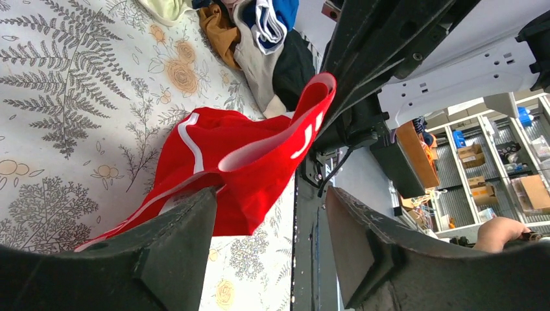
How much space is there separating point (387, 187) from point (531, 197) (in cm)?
278.3

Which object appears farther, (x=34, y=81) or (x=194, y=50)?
(x=194, y=50)

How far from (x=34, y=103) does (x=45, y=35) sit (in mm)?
64

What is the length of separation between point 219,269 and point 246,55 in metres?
0.296

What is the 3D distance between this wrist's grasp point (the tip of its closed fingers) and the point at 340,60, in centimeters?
8.2

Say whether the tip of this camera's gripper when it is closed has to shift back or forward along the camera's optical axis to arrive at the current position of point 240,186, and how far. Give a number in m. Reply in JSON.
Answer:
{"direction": "back", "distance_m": 0.019}

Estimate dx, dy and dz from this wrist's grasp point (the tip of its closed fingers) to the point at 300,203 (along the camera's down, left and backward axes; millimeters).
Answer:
(55, -42, -309)

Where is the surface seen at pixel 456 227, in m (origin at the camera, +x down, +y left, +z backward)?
(0.753, -1.971, -3.026)

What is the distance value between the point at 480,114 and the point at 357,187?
3470 millimetres

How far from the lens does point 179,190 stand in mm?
170

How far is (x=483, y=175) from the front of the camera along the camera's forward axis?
312.5cm

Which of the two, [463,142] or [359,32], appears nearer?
[359,32]

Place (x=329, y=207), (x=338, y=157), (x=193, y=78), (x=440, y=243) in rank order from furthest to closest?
1. (x=338, y=157)
2. (x=193, y=78)
3. (x=329, y=207)
4. (x=440, y=243)

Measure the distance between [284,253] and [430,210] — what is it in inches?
130.32

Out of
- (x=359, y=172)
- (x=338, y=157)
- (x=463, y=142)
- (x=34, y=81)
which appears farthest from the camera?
(x=463, y=142)

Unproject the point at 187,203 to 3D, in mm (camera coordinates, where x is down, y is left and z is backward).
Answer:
(18, 36, -111)

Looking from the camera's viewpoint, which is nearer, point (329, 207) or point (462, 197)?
point (329, 207)

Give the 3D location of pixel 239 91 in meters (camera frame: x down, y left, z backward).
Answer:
(-0.101, 0.056, -0.419)

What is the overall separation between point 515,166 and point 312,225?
352.9 centimetres

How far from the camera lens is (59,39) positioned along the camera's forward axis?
23.7cm

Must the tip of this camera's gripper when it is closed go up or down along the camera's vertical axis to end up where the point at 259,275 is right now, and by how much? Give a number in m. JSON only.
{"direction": "down", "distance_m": 0.123}

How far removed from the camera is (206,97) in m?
0.359

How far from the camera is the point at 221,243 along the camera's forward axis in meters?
0.308

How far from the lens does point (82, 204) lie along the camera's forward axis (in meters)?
0.213

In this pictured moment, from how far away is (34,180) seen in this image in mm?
195

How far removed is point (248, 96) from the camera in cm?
43.2

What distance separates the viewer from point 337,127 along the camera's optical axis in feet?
1.631
